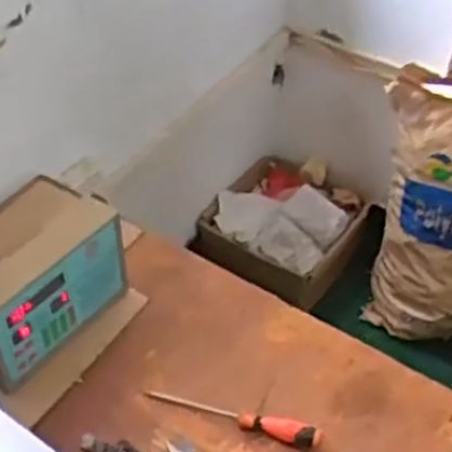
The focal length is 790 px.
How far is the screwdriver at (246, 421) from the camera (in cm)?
98.6
